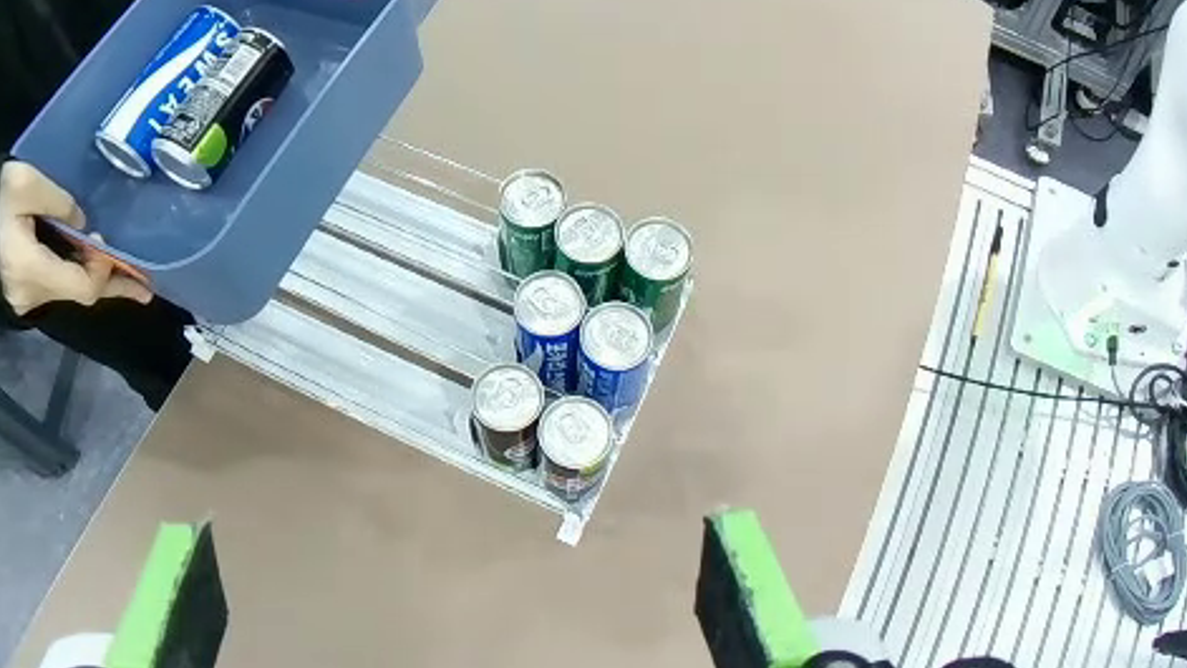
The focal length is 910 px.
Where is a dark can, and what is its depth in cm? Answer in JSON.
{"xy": [192, 149], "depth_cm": 58.5}
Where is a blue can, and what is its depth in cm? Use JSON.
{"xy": [202, 41], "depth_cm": 62.9}
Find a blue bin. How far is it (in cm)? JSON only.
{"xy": [215, 250], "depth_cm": 51.8}
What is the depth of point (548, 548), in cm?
69.4
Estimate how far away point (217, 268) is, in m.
0.528
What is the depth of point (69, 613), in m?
0.689
